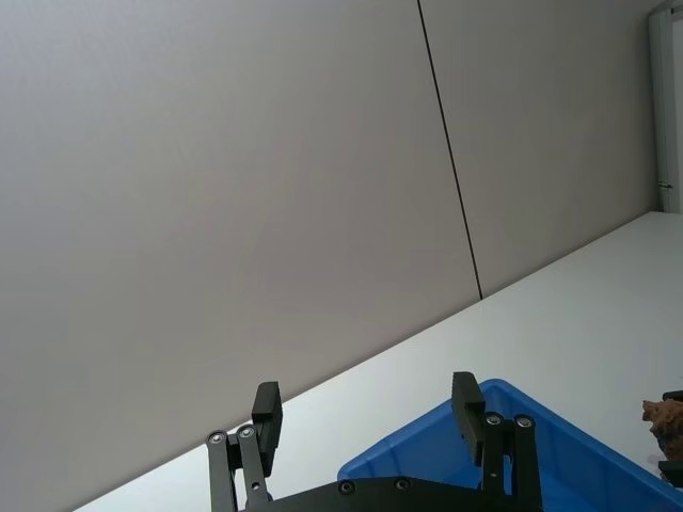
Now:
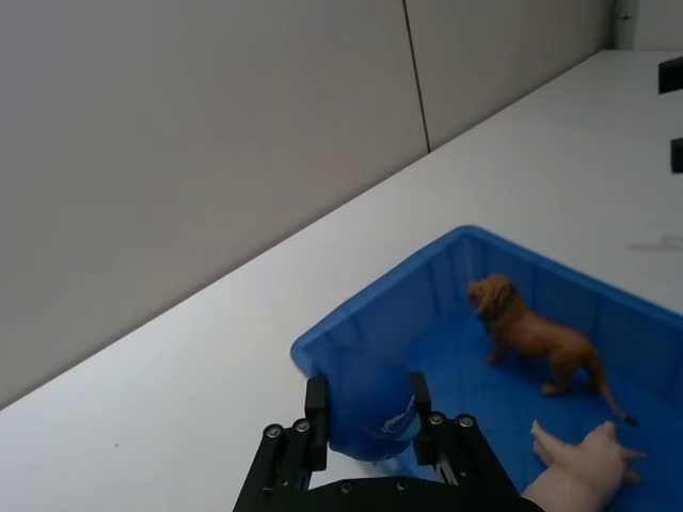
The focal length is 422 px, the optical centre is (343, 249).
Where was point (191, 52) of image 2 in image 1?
[287, 222]
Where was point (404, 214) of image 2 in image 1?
[453, 358]
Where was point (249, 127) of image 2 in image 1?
[324, 276]
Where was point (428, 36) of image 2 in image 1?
[478, 206]
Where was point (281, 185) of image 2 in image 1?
[346, 323]
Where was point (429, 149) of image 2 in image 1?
[481, 296]
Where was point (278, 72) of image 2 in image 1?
[351, 235]
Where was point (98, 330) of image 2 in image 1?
[184, 434]
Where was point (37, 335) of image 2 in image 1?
[139, 433]
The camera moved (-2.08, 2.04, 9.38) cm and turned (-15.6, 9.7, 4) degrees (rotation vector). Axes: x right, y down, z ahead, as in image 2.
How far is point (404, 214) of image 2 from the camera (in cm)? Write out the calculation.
Same point in image 1: (453, 358)
Lens distortion: small
With the camera's turn undone = (453, 358) rotated by (15.6, -9.7, -4) degrees = (380, 234)
Disparity in x = 380 - 404 = -24 px
Pixels from centre = 380 - 343 = 37 px
Depth = (focal length * move right - pixels from centre * move ahead) / disparity = (422 * (-2.08) - 37 * 9.38) / (-24) = (-877.76 - 347.06) / (-24) = -1224.82 / (-24) = 51.0 cm
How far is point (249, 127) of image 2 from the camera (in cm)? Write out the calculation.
Same point in image 1: (324, 276)
Lens distortion: small
With the camera's turn undone = (324, 276) rotated by (15.6, -9.7, -4) degrees = (248, 163)
Disparity in y = 163 - 127 = 36 px
Pixels from centre = 163 - 249 = -86 px
Depth = (focal length * move down - pixels from centre * move ahead) / disparity = (422 * 2.04 - (-86) * 9.38) / 36 = (860.88 - (-806.68)) / 36 = 1667.56 / 36 = 46.3 cm
